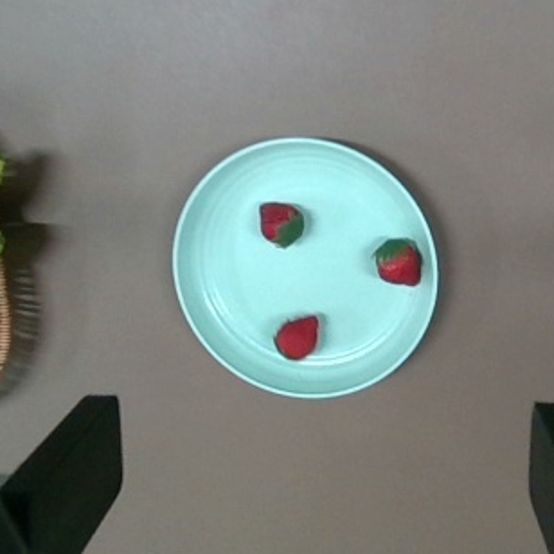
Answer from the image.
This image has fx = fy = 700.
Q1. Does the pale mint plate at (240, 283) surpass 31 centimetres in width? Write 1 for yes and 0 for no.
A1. 0

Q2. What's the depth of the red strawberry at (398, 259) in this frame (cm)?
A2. Its depth is about 49.5 centimetres.

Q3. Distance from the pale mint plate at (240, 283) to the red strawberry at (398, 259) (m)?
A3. Looks like 0.132 metres.

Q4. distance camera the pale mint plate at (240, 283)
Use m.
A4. It's about 0.543 metres away.

